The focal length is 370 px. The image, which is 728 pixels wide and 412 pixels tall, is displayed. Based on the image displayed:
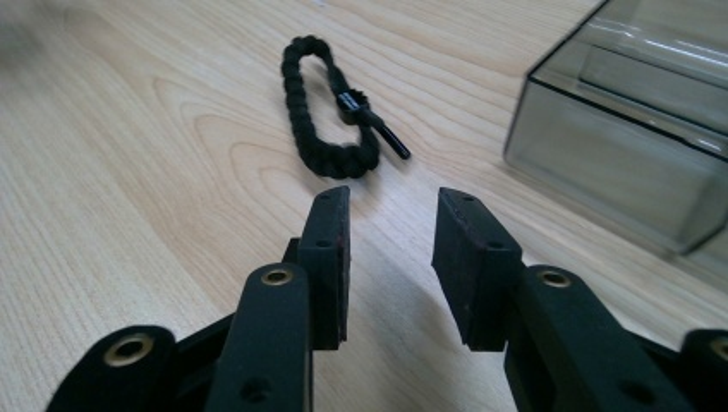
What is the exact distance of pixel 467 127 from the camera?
16.1cm

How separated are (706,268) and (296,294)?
0.131 metres

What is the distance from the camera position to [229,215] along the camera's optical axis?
142mm

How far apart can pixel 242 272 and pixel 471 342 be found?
3.21 inches

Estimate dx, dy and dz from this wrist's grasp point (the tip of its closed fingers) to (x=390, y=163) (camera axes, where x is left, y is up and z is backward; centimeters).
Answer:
(-0.2, 2.3, -3.9)

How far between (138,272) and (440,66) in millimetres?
162

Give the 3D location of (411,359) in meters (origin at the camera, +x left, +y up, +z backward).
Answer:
(-0.014, -0.044, -0.107)

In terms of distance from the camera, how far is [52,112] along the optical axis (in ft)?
0.618

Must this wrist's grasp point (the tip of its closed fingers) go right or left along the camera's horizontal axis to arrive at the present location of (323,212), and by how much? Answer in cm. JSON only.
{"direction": "left", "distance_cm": 1.8}

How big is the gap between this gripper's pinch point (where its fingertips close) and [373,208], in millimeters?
28

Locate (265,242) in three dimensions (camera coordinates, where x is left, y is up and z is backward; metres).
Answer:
(0.035, -0.013, -0.134)

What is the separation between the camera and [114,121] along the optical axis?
18.1 cm

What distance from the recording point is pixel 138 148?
168 mm

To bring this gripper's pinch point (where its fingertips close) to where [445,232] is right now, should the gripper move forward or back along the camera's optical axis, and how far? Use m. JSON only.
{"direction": "back", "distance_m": 0.023}

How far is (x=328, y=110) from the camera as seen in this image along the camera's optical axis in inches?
6.85

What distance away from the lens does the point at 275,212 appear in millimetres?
142

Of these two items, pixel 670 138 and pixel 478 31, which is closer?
pixel 670 138

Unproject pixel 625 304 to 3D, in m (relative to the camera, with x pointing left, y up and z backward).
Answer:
(-0.080, -0.030, -0.112)

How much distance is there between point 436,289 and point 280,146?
3.56 inches

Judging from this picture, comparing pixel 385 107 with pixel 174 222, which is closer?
pixel 174 222

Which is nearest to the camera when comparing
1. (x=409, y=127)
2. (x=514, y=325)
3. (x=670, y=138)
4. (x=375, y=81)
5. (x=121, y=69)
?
(x=514, y=325)

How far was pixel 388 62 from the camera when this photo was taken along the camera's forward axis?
19.3cm

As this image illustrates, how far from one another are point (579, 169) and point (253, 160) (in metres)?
0.123

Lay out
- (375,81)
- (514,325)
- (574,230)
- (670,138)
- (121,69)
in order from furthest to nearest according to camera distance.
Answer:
(121,69) → (375,81) → (574,230) → (670,138) → (514,325)

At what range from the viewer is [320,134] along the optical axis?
0.165 m

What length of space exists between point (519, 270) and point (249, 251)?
93 mm

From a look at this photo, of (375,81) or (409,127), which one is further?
(375,81)
